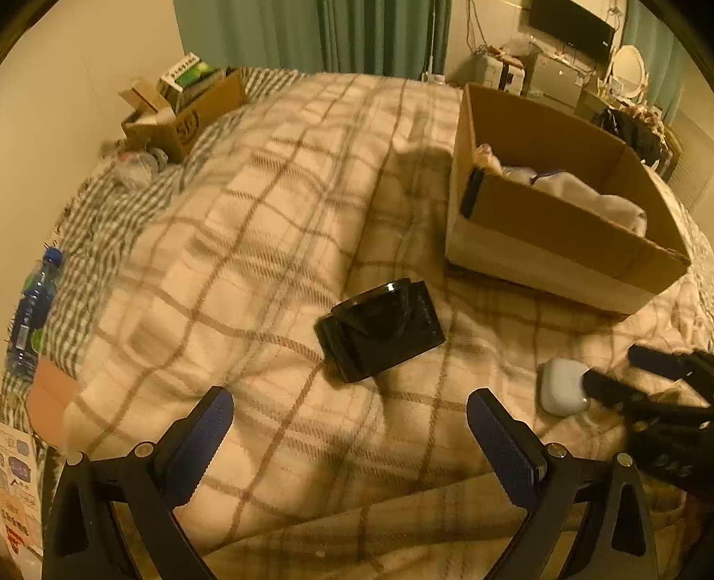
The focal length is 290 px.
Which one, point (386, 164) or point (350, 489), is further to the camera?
point (386, 164)

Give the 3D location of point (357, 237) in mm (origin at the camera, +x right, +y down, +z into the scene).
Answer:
(1, -43, 229)

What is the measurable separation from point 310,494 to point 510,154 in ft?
1.268

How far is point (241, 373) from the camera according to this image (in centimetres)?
15.5

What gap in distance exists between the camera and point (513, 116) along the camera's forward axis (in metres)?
0.242

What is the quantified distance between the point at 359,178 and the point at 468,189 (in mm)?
131

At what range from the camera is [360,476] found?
0.471 feet

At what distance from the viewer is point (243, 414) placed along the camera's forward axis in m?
0.144

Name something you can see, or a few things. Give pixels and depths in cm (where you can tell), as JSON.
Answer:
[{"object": "smaller cardboard box", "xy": [189, 113]}, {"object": "blue water bottle", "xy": [32, 312]}, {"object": "TV", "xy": [572, 24]}, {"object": "open cardboard box", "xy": [564, 241], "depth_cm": 15.6}]

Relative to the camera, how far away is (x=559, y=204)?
0.136 meters

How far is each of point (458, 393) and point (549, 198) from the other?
135 millimetres

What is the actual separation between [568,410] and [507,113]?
0.300m

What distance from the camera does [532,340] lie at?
20.2 centimetres

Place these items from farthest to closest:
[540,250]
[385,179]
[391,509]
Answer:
[385,179], [540,250], [391,509]

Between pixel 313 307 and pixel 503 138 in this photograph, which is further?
pixel 503 138

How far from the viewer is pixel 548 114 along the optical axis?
8.85 inches

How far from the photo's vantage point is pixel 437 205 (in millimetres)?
254

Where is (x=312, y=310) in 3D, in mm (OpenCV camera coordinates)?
(-30, 14, 188)
